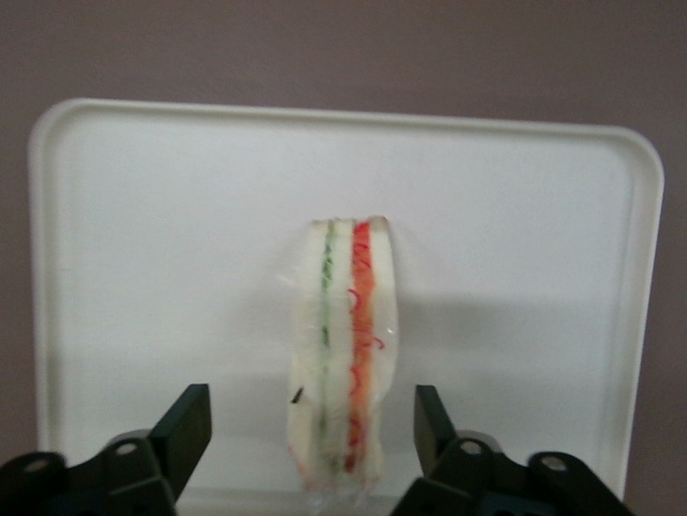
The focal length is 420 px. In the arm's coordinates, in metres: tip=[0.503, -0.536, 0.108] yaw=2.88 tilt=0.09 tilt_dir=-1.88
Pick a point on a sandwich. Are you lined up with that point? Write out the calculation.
Sandwich: pixel (344, 356)
Going straight down, the gripper lands at: (321, 359)
Offset right in the picture ≈ 0.011 m
Offset up in the picture ≈ 0.001 m
Picture right, in the arm's axes = (cos(yaw), sin(yaw)) = (cos(2.88), sin(2.88)) = (-0.966, 0.259)
Picture up, in the arm's axes = (-sin(yaw), cos(yaw)) = (-0.259, -0.966)
Move = offset right × picture right + offset up × picture up = 0.011 × (-0.966, 0.259) + 0.001 × (-0.259, -0.966) = (-0.011, 0.002) m
Target = tip + move = (0.503, -0.536) + (-0.011, 0.002) = (0.492, -0.534) m
Distance to move = √((-0.011)² + 0.002²) = 0.011 m
Lined up (within 0.02 m)? 0.011 < 0.02, so yes
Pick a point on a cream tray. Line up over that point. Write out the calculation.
Cream tray: pixel (162, 270)
Going straight down, the gripper lands at: (321, 359)
Offset right in the picture ≈ -0.103 m
Offset up in the picture ≈ 0.041 m
Picture right, in the arm's axes = (cos(yaw), sin(yaw)) = (cos(2.88), sin(2.88)) = (-0.966, 0.259)
Picture up, in the arm's axes = (-sin(yaw), cos(yaw)) = (-0.259, -0.966)
Move = offset right × picture right + offset up × picture up = -0.103 × (-0.966, 0.259) + 0.041 × (-0.259, -0.966) = (0.089, -0.066) m
Target = tip + move = (0.503, -0.536) + (0.089, -0.066) = (0.592, -0.602) m
Distance to move = √(0.089² + (-0.066)²) = 0.111 m
Already lined up (within 0.02 m)? 0.111 ≥ 0.02, so no
